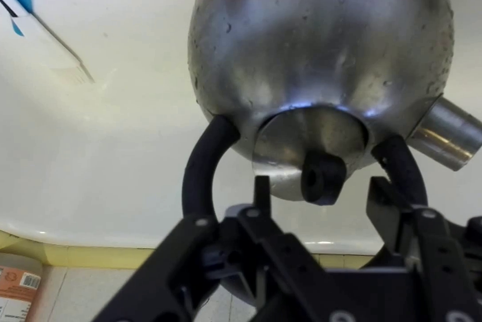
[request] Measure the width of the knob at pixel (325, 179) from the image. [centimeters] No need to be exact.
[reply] The width of the knob at pixel (325, 179) is 2 cm.
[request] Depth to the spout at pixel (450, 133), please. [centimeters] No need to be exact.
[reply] The camera sees the spout at pixel (450, 133) at a depth of 18 cm.
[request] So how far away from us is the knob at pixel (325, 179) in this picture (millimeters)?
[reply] Looking through the camera, the knob at pixel (325, 179) is about 147 mm away.
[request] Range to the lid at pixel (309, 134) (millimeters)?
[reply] The distance between the lens and the lid at pixel (309, 134) is 152 mm.
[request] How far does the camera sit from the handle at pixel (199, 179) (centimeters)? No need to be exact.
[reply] The estimated depth of the handle at pixel (199, 179) from the camera is 15 cm.
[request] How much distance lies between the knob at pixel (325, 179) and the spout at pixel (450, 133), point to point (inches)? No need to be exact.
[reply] As the crow flies, the knob at pixel (325, 179) to the spout at pixel (450, 133) is 3 in.
